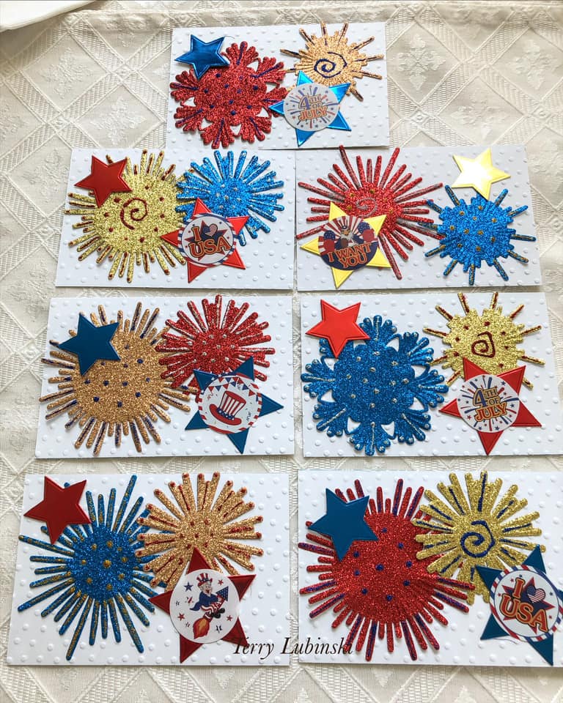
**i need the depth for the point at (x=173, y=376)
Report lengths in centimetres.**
The point at (x=173, y=376) sits about 45.1 centimetres away.

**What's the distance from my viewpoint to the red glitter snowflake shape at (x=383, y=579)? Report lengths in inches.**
Close to 16.5 inches.

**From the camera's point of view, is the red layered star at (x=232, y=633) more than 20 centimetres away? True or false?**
true

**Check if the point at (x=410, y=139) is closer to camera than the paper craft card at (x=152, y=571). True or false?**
false

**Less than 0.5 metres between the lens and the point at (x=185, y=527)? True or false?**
true

